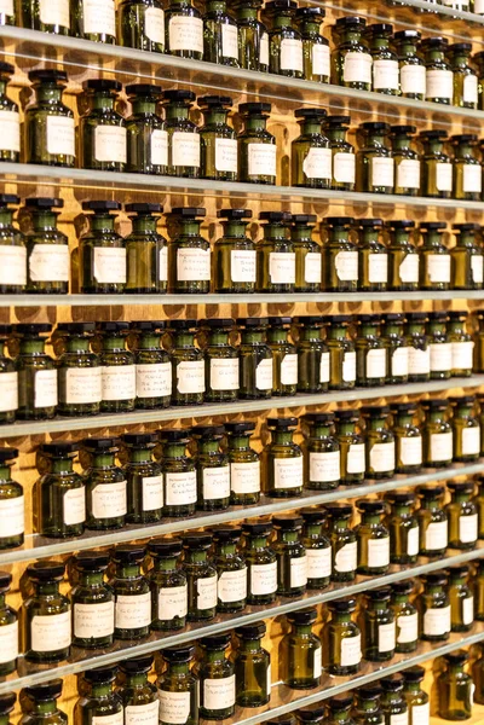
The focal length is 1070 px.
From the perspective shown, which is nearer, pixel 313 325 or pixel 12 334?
pixel 12 334

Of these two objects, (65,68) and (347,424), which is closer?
(65,68)

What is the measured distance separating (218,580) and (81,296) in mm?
709

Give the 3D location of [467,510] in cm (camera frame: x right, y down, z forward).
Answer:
(59, 39, 278)

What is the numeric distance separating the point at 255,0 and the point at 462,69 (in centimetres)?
68

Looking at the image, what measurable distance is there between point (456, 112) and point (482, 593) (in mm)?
1278

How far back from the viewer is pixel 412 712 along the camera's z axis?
263 cm

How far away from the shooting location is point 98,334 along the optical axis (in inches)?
81.1

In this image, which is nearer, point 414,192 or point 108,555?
point 108,555

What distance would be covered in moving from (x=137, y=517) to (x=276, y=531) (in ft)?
1.39

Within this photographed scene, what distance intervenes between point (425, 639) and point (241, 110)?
4.60 ft

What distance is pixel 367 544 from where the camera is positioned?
8.34 ft

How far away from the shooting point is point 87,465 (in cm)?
208

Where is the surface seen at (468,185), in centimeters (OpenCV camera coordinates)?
(57, -45, 270)

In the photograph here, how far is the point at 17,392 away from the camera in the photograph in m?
1.91

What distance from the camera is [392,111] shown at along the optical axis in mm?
2615

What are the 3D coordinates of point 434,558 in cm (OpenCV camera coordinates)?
(49, 50, 269)

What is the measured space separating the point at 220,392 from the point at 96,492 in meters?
0.35

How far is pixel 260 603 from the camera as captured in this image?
2.31 meters

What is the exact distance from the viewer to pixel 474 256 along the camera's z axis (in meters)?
2.74

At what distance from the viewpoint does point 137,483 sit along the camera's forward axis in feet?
6.89
